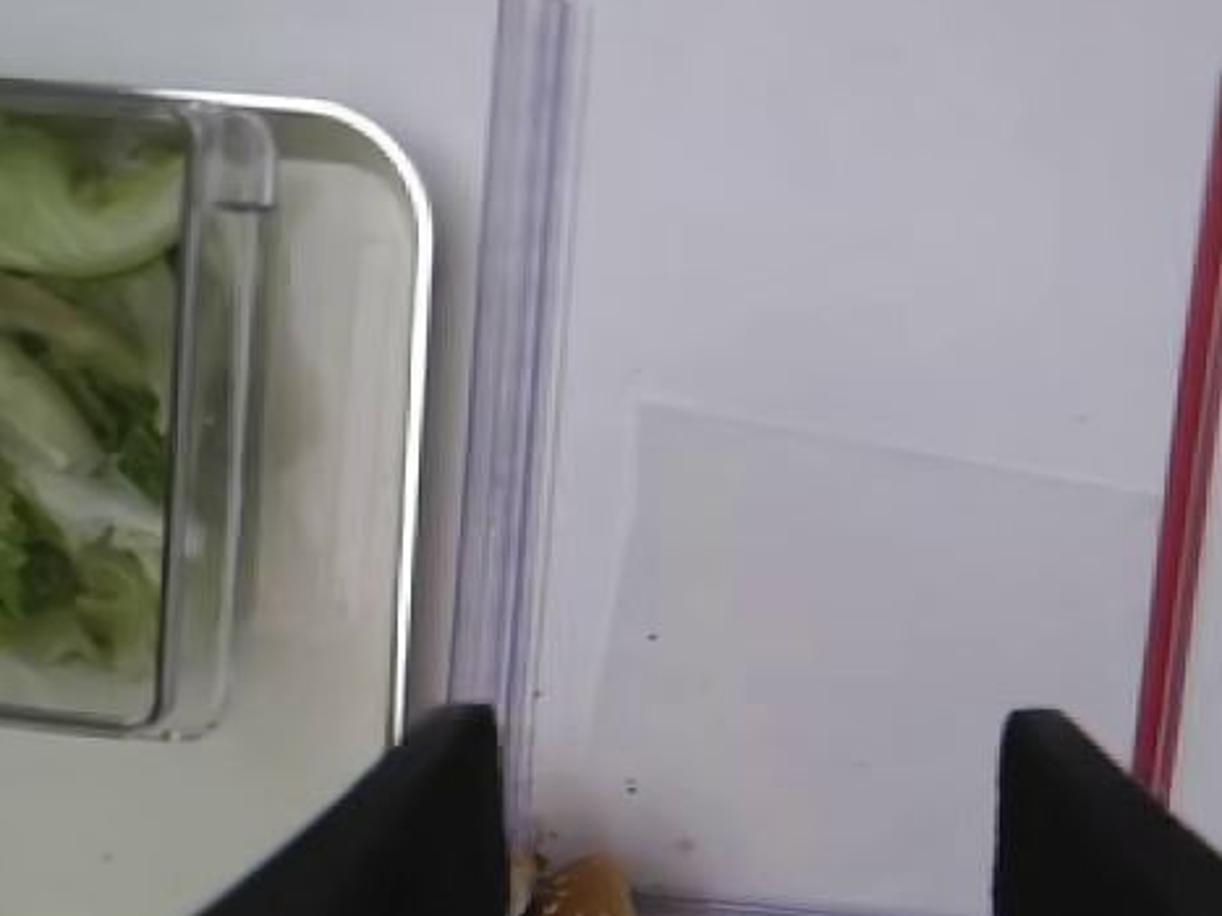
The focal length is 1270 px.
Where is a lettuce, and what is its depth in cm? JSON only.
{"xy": [3, 192], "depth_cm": 28.4}
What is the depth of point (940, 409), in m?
0.316
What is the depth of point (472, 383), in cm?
31.7
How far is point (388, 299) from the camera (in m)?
0.316
